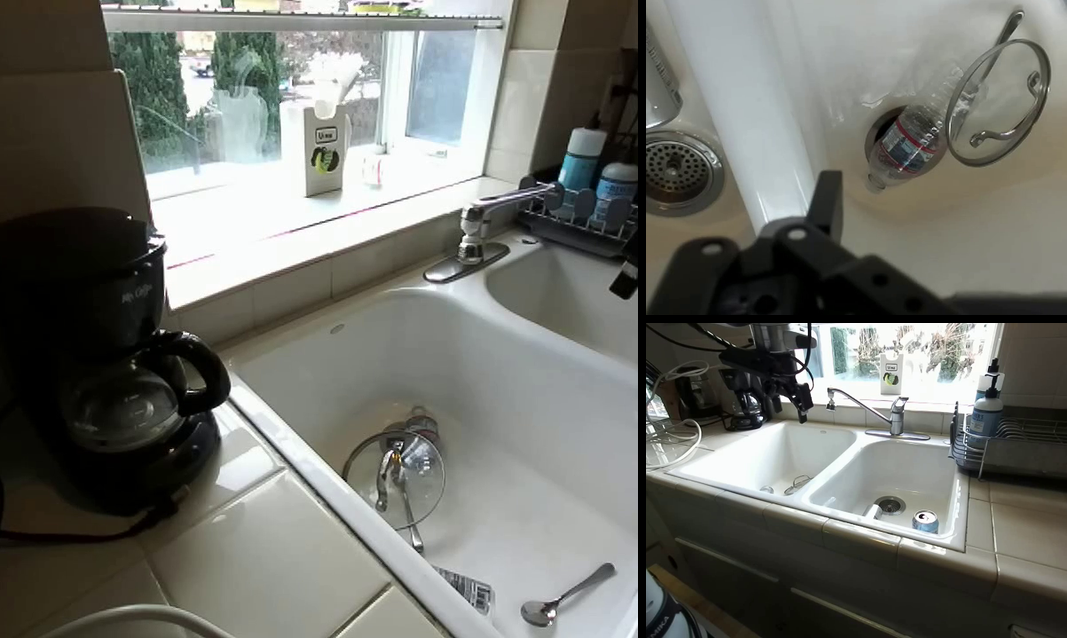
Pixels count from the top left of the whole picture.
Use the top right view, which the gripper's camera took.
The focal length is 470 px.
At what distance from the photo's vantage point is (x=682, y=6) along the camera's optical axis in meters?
0.255

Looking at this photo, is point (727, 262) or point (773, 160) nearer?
point (727, 262)

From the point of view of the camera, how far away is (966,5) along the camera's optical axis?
0.438 meters

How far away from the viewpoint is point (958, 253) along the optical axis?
1.642ft

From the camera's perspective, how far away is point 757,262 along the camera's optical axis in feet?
0.376

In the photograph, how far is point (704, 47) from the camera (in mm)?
270

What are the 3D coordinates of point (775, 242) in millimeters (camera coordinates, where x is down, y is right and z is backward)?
(20, -19, -114)

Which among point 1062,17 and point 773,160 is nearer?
point 773,160

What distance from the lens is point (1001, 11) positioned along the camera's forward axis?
17.55 inches

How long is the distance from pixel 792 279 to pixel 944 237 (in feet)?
1.403

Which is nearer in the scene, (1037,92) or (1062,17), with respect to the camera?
(1062,17)

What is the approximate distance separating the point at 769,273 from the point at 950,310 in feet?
0.161

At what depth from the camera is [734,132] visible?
0.306 m

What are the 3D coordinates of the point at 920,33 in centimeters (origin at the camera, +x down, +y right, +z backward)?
(-11.9, 6.1, -44.8)

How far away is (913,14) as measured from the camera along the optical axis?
0.437 metres

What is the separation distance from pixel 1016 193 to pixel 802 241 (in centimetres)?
48.1

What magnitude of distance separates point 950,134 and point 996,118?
0.181ft
